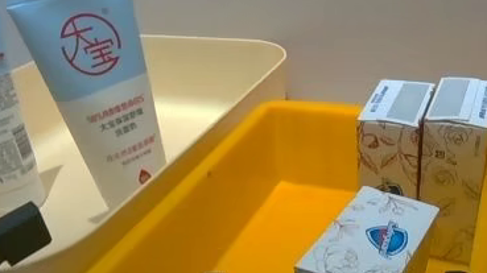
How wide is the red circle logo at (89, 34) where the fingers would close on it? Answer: 0.034 metres
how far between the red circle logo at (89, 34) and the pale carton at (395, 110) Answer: 0.194 metres
